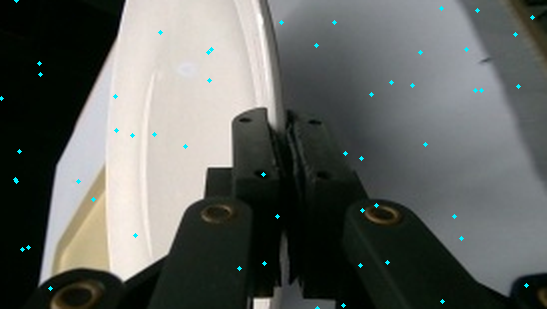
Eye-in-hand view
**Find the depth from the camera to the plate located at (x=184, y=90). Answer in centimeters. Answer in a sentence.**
From where the picture was taken, the plate located at (x=184, y=90) is about 21 centimeters away.

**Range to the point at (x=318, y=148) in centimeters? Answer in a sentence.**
In camera coordinates, the point at (x=318, y=148) has a depth of 9 centimeters.

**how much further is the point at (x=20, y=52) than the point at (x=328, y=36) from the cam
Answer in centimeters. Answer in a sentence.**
The front-to-back separation from the point at (x=328, y=36) back to the point at (x=20, y=52) is 116 centimeters.

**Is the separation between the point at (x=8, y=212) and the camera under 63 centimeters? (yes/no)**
no

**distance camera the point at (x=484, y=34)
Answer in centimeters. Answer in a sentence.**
Seen from the camera, the point at (x=484, y=34) lies at a depth of 13 centimeters.

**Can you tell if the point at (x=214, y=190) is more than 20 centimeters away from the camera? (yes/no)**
no

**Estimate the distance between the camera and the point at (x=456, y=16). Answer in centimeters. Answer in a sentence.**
The point at (x=456, y=16) has a depth from the camera of 13 centimeters.

